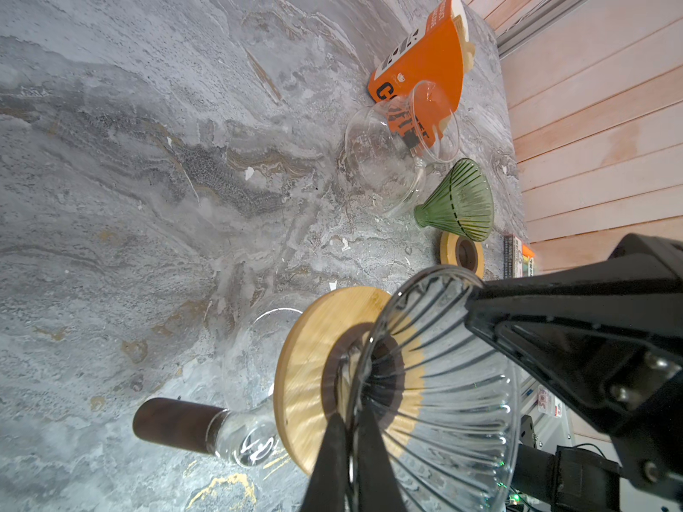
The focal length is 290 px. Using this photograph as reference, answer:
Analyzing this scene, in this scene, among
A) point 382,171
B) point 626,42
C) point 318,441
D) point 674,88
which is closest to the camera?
point 318,441

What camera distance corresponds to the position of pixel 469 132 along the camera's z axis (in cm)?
52.6

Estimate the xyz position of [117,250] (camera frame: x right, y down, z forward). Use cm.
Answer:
(-15.2, -0.3, 20.2)

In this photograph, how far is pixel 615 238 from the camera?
0.569 metres

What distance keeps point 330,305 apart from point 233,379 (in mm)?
134

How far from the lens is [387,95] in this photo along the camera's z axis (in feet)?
1.190

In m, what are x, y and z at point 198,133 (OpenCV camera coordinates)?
(-0.117, -0.094, 0.244)

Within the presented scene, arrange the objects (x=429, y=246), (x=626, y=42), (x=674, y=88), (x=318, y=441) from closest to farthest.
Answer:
1. (x=318, y=441)
2. (x=429, y=246)
3. (x=674, y=88)
4. (x=626, y=42)

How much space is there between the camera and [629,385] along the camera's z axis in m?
0.116

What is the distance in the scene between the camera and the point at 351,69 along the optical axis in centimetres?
36.3

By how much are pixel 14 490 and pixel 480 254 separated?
1.637ft

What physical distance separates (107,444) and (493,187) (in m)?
0.630

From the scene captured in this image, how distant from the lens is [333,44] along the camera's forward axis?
34.9 centimetres

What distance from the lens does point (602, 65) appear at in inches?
22.32

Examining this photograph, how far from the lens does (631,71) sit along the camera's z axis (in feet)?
1.757

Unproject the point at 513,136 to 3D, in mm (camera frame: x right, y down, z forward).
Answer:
(428, -275, 703)

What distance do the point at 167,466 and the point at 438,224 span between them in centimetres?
34.1

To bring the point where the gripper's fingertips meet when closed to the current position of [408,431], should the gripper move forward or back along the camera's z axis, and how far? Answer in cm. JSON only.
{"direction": "forward", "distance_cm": 5.6}

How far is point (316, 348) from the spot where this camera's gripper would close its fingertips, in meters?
0.055

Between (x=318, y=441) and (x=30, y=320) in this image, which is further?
(x=30, y=320)

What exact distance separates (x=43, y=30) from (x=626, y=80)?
0.838 metres

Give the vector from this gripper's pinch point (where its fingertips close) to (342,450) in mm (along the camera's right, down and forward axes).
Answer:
(-2, -5, -18)

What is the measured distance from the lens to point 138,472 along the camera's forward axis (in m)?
0.192

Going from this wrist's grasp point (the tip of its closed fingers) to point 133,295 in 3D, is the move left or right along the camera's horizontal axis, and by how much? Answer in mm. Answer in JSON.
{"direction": "left", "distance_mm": 146}

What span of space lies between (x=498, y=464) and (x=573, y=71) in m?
0.776

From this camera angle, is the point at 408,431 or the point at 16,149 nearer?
the point at 408,431

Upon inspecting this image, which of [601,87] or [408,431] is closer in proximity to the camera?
[408,431]
